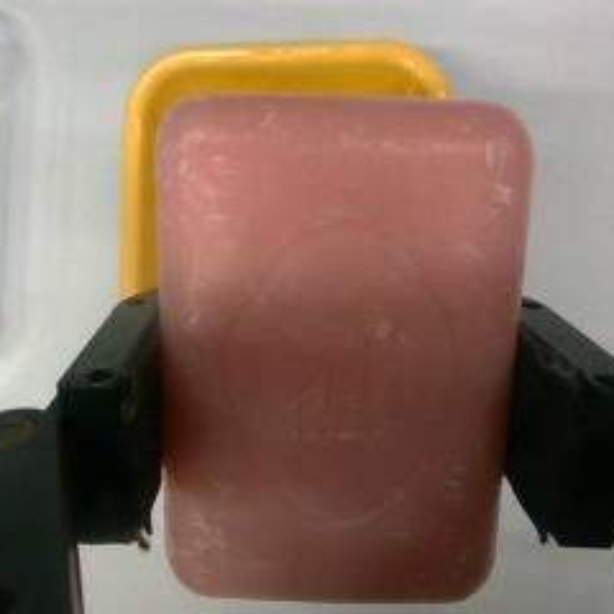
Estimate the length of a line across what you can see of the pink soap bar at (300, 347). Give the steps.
Actual size ≈ 4.6 cm
Edges: (162, 347), (512, 347)
Apparent size = 512 - 162 = 350 px
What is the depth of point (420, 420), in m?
0.070
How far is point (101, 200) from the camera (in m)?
0.199
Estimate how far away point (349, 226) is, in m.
0.065
